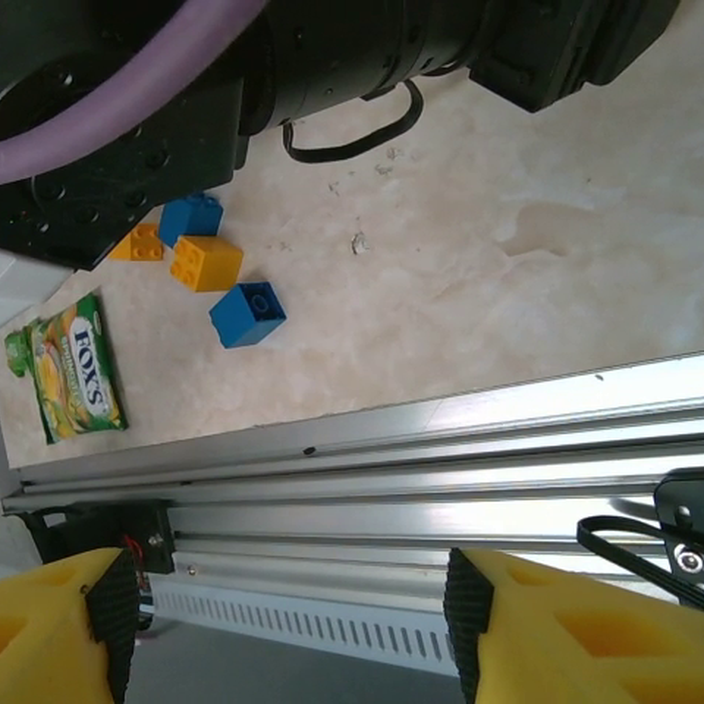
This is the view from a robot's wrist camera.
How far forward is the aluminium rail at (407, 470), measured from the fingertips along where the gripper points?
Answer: About 22.9 centimetres.
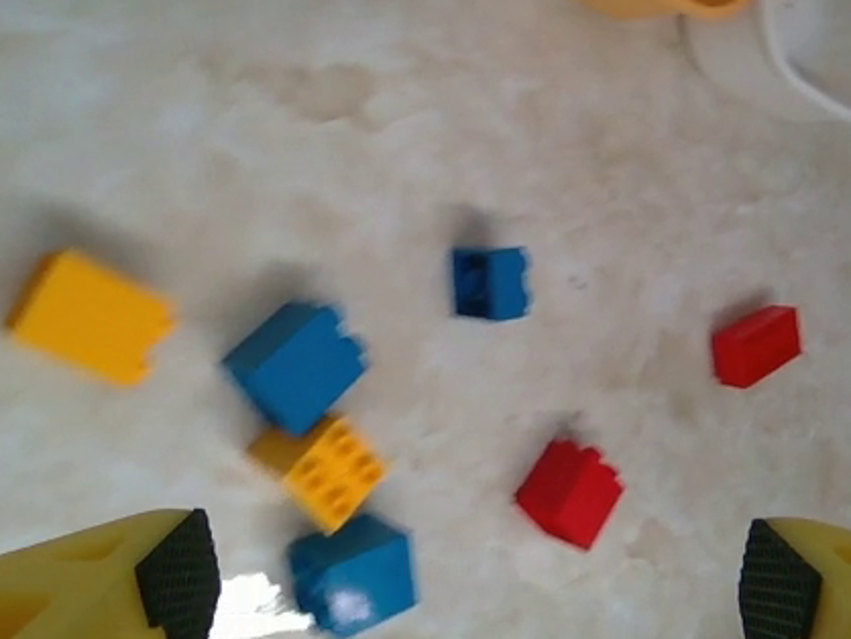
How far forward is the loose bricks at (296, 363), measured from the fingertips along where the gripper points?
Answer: About 17.7 centimetres.
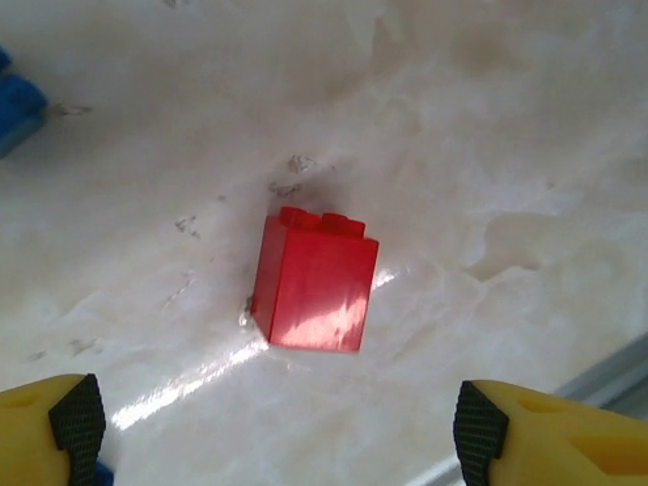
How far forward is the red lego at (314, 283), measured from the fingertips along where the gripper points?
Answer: About 6.9 centimetres.
